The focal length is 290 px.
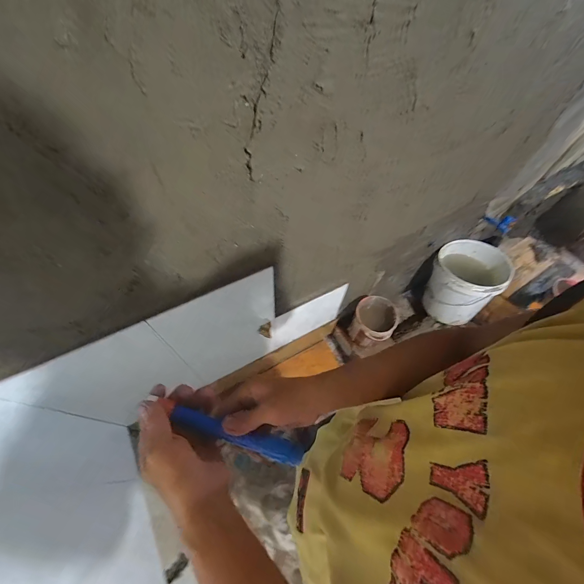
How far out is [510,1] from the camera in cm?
47.0

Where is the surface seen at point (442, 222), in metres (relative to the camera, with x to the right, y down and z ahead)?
(0.598, -0.276, 1.137)

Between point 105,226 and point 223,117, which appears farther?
point 105,226

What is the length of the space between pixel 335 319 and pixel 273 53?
105.2 centimetres

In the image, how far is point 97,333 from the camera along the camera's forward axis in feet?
1.929

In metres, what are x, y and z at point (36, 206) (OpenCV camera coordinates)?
(-0.320, -0.107, 0.358)

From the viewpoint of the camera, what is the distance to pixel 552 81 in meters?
0.751

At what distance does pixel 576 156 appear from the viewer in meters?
1.317

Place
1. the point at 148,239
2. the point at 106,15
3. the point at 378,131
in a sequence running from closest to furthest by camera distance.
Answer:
the point at 106,15 → the point at 148,239 → the point at 378,131

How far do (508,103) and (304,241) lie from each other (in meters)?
0.637

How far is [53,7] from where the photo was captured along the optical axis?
0.818 ft

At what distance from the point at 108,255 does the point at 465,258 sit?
1372 millimetres

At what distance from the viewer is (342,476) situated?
35.5 cm

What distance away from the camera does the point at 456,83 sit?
55.5 centimetres

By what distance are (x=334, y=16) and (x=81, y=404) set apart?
92.8cm

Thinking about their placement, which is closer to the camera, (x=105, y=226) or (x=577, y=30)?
(x=105, y=226)

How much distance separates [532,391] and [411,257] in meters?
1.121

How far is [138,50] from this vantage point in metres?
0.292

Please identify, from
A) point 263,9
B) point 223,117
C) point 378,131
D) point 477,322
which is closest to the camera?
point 263,9

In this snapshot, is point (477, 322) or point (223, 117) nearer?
point (223, 117)

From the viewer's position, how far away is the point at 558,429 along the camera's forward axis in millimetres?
174

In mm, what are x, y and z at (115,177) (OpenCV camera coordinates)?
(-233, -151, 378)

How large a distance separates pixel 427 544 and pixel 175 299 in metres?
0.560
